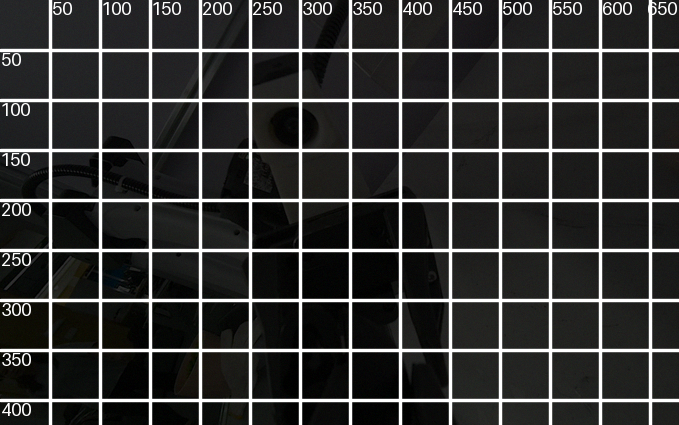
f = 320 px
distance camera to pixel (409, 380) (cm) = 9.3
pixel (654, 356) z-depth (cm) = 22.6
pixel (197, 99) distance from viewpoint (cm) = 61.9
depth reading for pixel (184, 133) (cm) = 66.2
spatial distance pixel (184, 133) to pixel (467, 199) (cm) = 54.0
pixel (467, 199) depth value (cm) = 47.0
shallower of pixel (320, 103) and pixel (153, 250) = pixel (320, 103)
